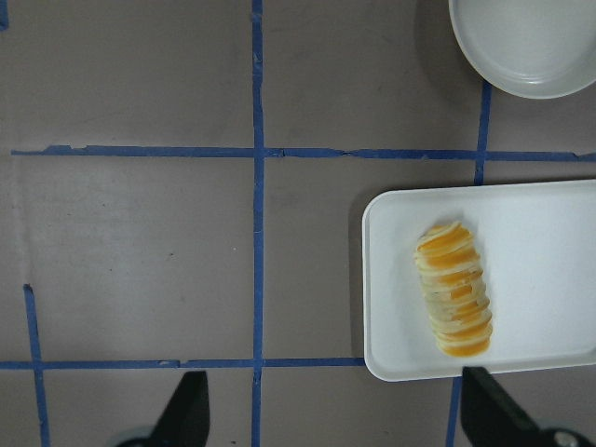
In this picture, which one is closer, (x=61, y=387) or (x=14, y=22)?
(x=14, y=22)

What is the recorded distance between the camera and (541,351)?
50.9 cm

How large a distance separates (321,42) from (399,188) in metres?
0.169

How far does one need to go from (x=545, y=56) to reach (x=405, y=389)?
393 mm

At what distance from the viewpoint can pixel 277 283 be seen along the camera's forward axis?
0.474 m

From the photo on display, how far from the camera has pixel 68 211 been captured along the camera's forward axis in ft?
1.457

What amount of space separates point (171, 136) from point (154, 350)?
23.6 centimetres

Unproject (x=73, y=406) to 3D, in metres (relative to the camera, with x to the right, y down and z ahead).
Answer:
(-0.257, 0.208, 0.489)

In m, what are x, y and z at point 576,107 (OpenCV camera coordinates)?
(0.293, -0.123, 0.456)

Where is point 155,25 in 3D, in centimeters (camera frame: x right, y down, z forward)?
(-13.9, -19.0, 41.6)

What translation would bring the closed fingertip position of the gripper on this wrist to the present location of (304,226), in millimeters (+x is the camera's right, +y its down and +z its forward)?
(-7, -54, 304)

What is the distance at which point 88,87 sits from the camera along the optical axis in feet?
1.385

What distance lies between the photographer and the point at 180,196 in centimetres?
44.9

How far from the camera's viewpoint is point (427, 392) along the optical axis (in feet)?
1.682

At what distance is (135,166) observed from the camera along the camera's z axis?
17.31 inches

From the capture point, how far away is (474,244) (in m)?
0.479

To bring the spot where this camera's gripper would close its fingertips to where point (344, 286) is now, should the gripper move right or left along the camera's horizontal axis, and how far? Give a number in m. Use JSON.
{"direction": "right", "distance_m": 0.037}

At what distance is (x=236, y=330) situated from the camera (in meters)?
0.482

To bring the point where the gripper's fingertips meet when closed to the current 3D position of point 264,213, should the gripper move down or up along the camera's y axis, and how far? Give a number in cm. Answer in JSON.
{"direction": "up", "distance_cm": 6.8}

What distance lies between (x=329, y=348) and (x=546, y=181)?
302 mm

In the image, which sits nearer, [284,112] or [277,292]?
[284,112]

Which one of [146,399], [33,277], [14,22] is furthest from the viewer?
[146,399]

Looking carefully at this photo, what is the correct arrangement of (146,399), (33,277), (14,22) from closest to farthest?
(14,22) < (33,277) < (146,399)

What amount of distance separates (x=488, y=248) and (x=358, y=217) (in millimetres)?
150

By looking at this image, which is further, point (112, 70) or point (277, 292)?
point (277, 292)

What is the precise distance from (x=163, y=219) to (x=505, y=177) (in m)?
0.367

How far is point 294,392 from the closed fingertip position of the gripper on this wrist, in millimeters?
369
